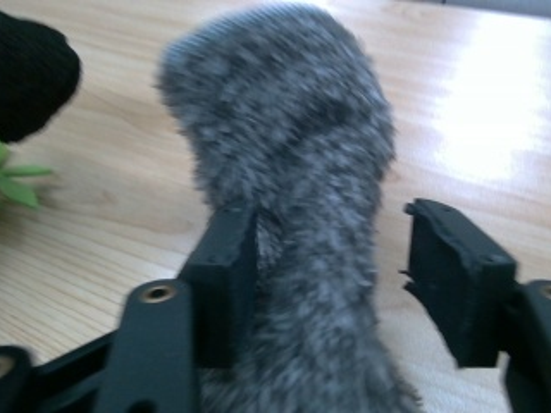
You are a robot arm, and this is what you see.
Looking at this photo, what's the depth of the spot at pixel (x=507, y=281)?
1) 39 mm
2) 68 mm
2
i need the depth for the spot at pixel (x=2, y=210)
1) 407 mm
2) 194 mm
2
What's the as-the-crow-flies distance from the spot at pixel (x=288, y=143) to the spot at pixel (x=507, y=281)?
1) 99 mm
2) 58 mm
3) 34 mm
2
the depth at the spot at pixel (x=288, y=143)?
1) 54 mm
2) 97 mm
2
how much behind the spot at pixel (x=228, y=267) is the spot at pixel (x=446, y=183)
1) 105 mm
2) 68 mm
1
